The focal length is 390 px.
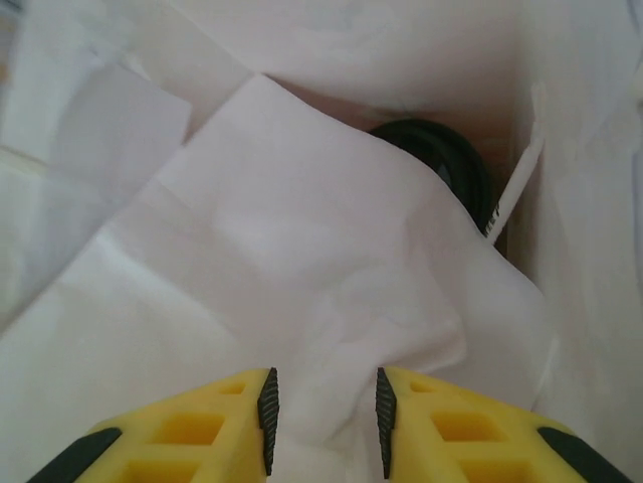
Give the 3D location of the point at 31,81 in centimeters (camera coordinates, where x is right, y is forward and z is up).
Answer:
(-7.7, 10.2, 4.1)

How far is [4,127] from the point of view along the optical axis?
99 mm

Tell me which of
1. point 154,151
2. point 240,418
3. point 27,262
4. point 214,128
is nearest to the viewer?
point 240,418

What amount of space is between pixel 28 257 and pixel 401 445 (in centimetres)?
10.6

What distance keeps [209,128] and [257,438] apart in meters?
0.12

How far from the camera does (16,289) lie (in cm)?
10.4

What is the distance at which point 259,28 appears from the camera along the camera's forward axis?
0.14 metres

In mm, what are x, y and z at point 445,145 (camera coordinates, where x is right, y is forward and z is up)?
(58, 188, 45)

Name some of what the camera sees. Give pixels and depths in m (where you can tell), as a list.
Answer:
- coffee (442, 162): 0.187 m
- bag (302, 262)

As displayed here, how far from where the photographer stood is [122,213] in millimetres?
128

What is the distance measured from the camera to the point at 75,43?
107 millimetres

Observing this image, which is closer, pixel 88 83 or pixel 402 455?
pixel 402 455

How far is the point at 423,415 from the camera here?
0.222 feet

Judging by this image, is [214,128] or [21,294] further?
[214,128]

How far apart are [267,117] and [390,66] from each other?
0.176 feet

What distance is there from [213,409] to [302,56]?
13.2 centimetres

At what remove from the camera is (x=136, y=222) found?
13.2 centimetres

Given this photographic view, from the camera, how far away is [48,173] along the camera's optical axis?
0.352 ft
